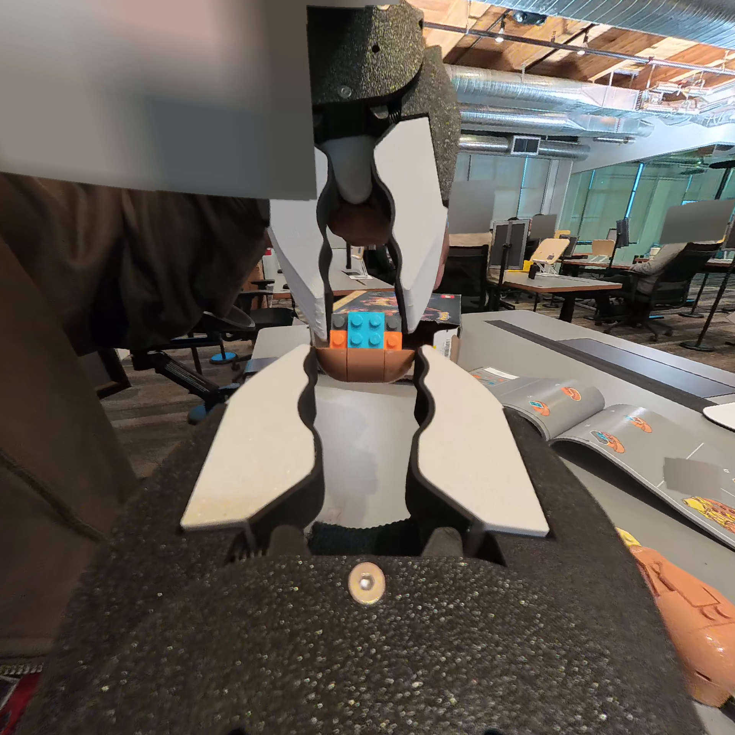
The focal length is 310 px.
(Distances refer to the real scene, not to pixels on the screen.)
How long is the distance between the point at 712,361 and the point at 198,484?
406.2cm

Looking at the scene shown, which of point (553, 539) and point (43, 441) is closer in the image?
point (553, 539)

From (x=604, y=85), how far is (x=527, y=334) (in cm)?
600.0

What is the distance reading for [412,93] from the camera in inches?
5.35

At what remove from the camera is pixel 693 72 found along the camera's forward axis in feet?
13.370

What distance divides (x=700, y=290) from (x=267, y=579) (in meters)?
6.041

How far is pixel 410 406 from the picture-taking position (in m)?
0.406

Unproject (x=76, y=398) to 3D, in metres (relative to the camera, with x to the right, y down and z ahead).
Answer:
(-0.214, 0.023, 0.227)

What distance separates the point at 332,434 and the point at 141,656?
311mm

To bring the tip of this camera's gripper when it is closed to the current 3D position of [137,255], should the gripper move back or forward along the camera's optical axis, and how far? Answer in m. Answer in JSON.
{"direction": "forward", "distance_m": 0.129}

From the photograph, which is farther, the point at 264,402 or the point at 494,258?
the point at 494,258

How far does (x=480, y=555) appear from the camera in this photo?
66 mm

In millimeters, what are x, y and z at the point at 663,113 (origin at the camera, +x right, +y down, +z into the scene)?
(4414, -3792, 4597)

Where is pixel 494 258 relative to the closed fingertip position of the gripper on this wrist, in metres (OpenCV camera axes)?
(0.890, -0.760, 2.023)

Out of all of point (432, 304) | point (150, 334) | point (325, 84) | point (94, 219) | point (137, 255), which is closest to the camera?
point (325, 84)

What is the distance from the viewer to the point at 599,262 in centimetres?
410.0

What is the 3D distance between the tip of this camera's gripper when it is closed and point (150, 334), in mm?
295

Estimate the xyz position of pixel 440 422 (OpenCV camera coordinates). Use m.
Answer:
(0.021, 0.016, 0.088)

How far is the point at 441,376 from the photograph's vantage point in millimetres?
107

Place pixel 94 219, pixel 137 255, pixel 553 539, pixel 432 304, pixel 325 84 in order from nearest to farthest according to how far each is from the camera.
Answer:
1. pixel 553 539
2. pixel 325 84
3. pixel 94 219
4. pixel 137 255
5. pixel 432 304

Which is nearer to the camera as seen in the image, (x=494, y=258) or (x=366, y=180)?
(x=366, y=180)

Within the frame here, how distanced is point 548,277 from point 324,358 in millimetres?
3181

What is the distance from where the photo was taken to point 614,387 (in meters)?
0.450

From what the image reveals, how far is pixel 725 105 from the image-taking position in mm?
4368

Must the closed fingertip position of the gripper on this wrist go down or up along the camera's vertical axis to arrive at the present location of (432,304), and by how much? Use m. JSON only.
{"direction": "up", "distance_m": 0.120}

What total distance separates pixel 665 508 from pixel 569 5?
3.612 metres

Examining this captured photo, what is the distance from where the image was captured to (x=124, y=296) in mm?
285
